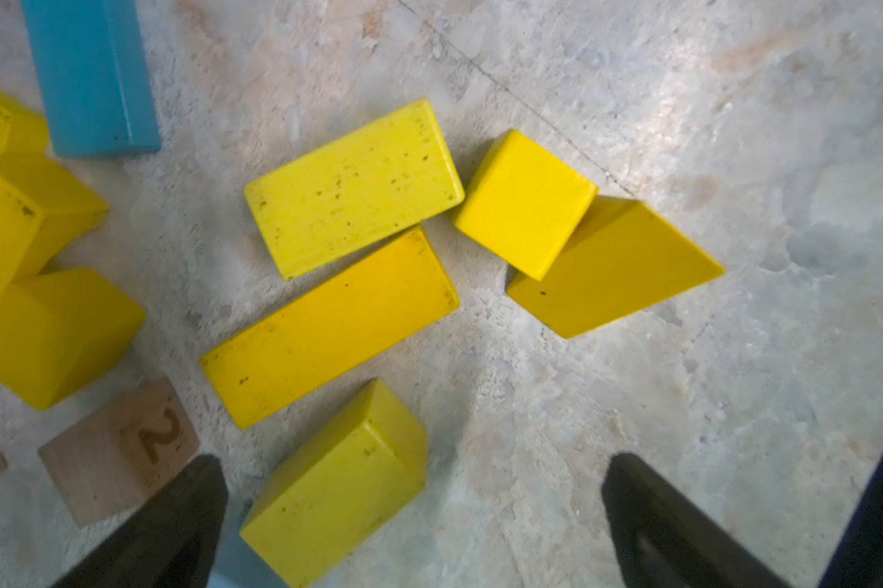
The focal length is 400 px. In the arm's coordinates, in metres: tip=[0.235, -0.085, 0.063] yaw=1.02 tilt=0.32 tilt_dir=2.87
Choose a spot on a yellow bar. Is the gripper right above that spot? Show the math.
Yellow bar: at (394, 292)
Spot straight below the gripper: (428, 358)
Offset right in the picture ≈ -0.010 m
Offset up in the picture ≈ 0.027 m
Picture right, in the arm's axes = (cos(yaw), sin(yaw)) = (cos(1.02), sin(1.02)) = (0.523, 0.852)
Picture up, in the arm's axes = (-sin(yaw), cos(yaw)) = (-0.852, 0.523)
Move = offset right × picture right + offset up × picture up = -0.010 × (0.523, 0.852) + 0.027 × (-0.852, 0.523) = (-0.028, 0.006) m
Goal = tip + move = (0.235, -0.085) + (-0.028, 0.006) = (0.207, -0.079) m
Distance to move = √((-0.028)² + 0.006²) = 0.029 m
Lined up (within 0.02 m)? 0.029 ≥ 0.02, so no
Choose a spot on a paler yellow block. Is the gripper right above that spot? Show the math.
Paler yellow block: at (379, 181)
Spot straight below the gripper: (428, 358)
Offset right in the picture ≈ -0.012 m
Offset up in the picture ≈ 0.062 m
Picture right, in the arm's axes = (cos(yaw), sin(yaw)) = (cos(1.02), sin(1.02)) = (0.523, 0.852)
Picture up, in the arm's axes = (-sin(yaw), cos(yaw)) = (-0.852, 0.523)
Move = offset right × picture right + offset up × picture up = -0.012 × (0.523, 0.852) + 0.062 × (-0.852, 0.523) = (-0.059, 0.022) m
Goal = tip + move = (0.235, -0.085) + (-0.059, 0.022) = (0.176, -0.063) m
Distance to move = √((-0.059)² + 0.022²) = 0.063 m
Lined up (within 0.02 m)? 0.063 ≥ 0.02, so no
